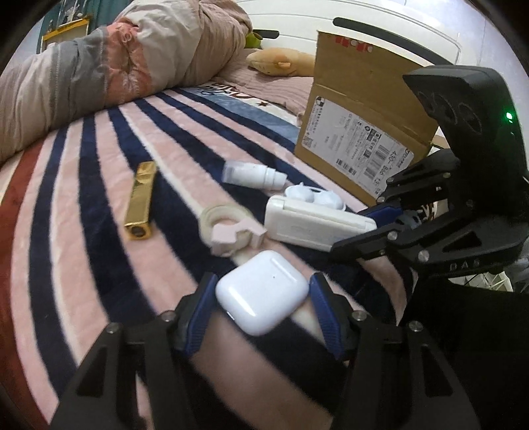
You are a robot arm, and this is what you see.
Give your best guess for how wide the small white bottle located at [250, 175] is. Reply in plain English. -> Around 0.023 meters across.
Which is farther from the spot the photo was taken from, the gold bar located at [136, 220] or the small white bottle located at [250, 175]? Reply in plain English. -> Farther: the small white bottle
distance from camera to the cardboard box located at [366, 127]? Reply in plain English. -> The depth is 0.176 meters.
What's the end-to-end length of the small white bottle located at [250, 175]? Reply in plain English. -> I'd guess 0.060 meters.
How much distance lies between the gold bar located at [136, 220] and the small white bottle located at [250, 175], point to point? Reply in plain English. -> Around 0.109 meters.
